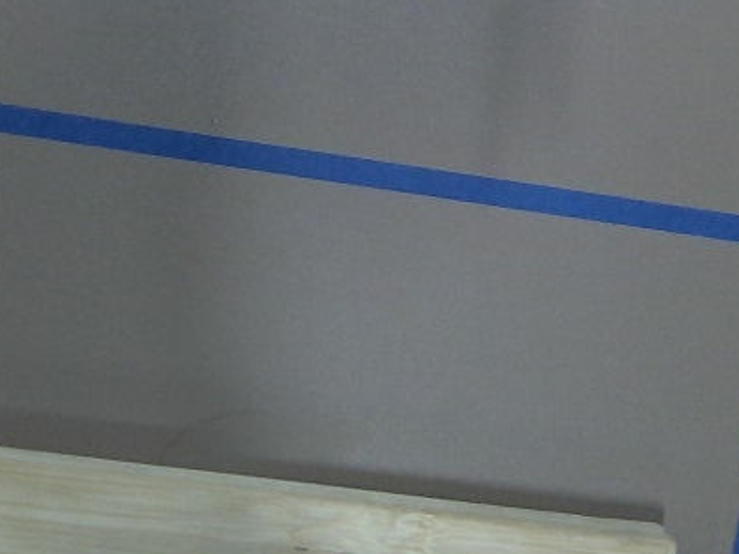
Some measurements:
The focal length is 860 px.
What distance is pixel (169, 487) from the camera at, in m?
0.307 meters.
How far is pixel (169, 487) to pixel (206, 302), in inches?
2.6 inches.
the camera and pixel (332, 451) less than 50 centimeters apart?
Yep.
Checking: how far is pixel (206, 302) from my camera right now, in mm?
316 millimeters.
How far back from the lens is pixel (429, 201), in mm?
317 millimeters.
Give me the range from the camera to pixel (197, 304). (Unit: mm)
316 millimeters.
